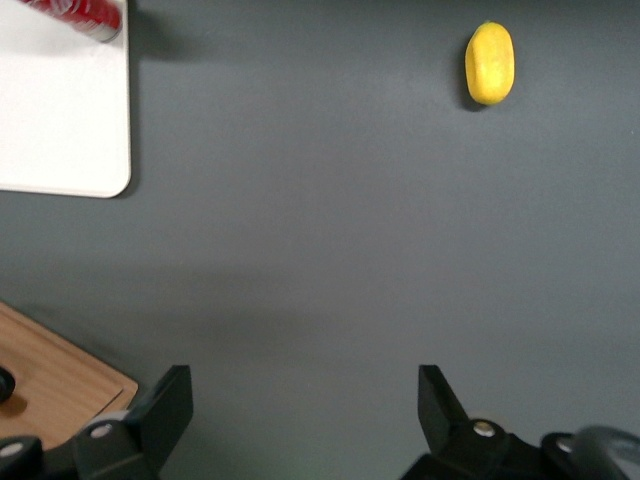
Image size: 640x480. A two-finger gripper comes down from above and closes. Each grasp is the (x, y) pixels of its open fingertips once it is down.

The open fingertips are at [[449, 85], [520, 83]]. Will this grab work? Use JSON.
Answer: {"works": true}

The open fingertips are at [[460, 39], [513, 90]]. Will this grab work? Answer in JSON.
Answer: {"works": true}

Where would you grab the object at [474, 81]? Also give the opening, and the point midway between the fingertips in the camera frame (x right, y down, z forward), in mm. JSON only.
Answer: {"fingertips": [[451, 68], [517, 62]], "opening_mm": 77, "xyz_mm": [186, -204, 445]}

